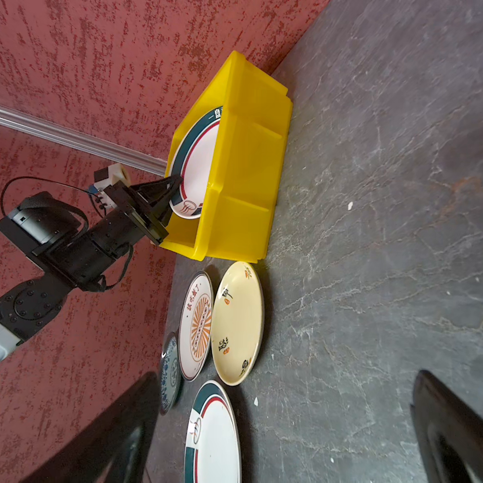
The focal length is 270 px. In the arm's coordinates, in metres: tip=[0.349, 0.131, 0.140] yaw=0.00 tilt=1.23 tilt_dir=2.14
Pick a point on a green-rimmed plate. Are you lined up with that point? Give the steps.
Green-rimmed plate: at (212, 451)
Going straight down, the gripper lands at: (458, 381)
Offset right in the image ≈ -0.354 m
Offset up in the image ≈ -0.086 m
Image right, in the arm's axes = (cos(yaw), sin(yaw)) = (cos(0.00), sin(0.00)) = (1.000, 0.000)
Image up, in the arm's axes = (-sin(yaw), cos(yaw)) = (0.000, 1.000)
Move = offset right * image right + offset up * image up = -0.354 * (1.000, 0.000) + (-0.086) * (0.000, 1.000) = (-0.354, -0.086) m
Target = tip + move = (0.349, 0.131) + (-0.354, -0.086) = (-0.005, 0.045) m
Length of the move = sqrt((-0.354)^2 + (-0.086)^2) = 0.364 m
Lined up (within 0.02 m)? 0.364 >= 0.02, so no
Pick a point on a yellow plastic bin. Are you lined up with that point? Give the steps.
Yellow plastic bin: at (228, 234)
Going straight down, the gripper lands at: (458, 381)
Offset right in the image ≈ -0.191 m
Offset up in the image ≈ 0.149 m
Image right, in the arm's axes = (cos(yaw), sin(yaw)) = (cos(0.00), sin(0.00)) = (1.000, 0.000)
Image up, in the arm's axes = (-sin(yaw), cos(yaw)) = (0.000, 1.000)
Move = offset right * image right + offset up * image up = -0.191 * (1.000, 0.000) + 0.149 * (0.000, 1.000) = (-0.191, 0.149) m
Target = tip + move = (0.349, 0.131) + (-0.191, 0.149) = (0.158, 0.280) m
Length of the move = sqrt((-0.191)^2 + 0.149^2) = 0.242 m
Lined up (within 0.02 m)? 0.242 >= 0.02, so no
